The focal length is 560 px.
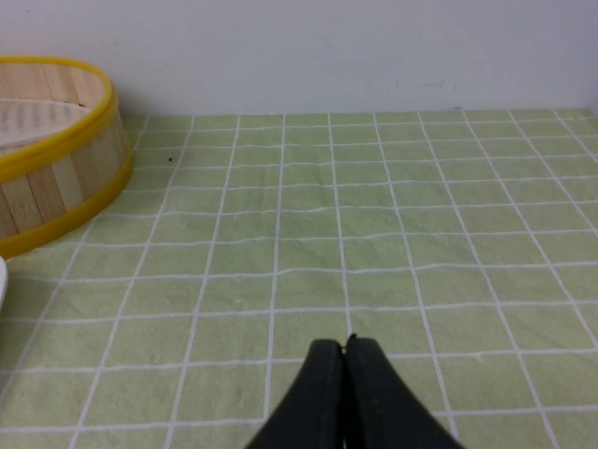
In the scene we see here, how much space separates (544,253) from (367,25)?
29.3 centimetres

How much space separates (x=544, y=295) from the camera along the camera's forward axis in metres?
0.359

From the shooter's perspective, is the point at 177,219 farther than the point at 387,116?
No

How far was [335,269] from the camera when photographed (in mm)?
391

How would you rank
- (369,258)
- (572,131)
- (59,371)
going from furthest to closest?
1. (572,131)
2. (369,258)
3. (59,371)

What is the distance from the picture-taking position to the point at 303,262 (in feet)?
1.308

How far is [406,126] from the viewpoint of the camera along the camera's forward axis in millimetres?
586

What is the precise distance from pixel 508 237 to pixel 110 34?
16.74 inches

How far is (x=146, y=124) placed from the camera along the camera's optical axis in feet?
2.033

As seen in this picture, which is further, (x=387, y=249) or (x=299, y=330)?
(x=387, y=249)

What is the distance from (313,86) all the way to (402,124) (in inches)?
4.04

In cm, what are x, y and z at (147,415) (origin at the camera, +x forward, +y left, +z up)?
(29.5, 7.8, -9.9)

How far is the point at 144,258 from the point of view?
41.2cm

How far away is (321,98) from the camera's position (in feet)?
2.000

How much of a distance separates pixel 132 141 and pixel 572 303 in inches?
17.04

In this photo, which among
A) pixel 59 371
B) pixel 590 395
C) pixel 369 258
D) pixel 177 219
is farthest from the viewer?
pixel 177 219

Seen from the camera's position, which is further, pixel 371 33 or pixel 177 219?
pixel 371 33

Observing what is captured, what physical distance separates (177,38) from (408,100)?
24.7 centimetres

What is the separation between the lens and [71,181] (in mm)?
436

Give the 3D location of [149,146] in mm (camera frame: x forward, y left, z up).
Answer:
(573, 148, 78)

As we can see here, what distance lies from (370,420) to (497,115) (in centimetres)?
57.7

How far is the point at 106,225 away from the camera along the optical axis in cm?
45.2

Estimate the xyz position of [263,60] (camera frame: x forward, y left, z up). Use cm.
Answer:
(58.7, 3.6, 16.8)
